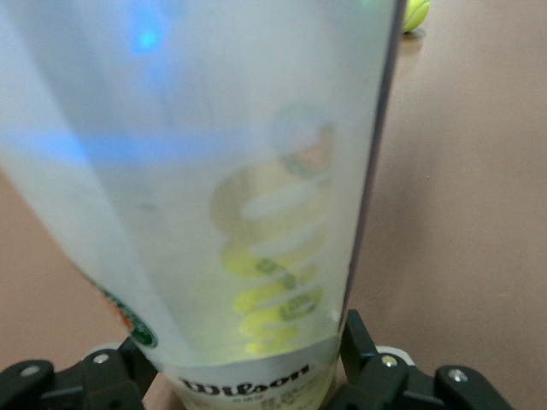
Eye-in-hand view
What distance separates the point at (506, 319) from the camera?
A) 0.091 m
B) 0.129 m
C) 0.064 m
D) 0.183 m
D
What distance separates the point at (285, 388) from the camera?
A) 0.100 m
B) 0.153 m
A
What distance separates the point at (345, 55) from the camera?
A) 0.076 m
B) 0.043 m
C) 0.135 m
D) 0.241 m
A
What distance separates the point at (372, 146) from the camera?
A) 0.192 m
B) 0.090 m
A
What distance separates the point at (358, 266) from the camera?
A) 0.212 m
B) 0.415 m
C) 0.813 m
A
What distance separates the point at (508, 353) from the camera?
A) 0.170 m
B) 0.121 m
A
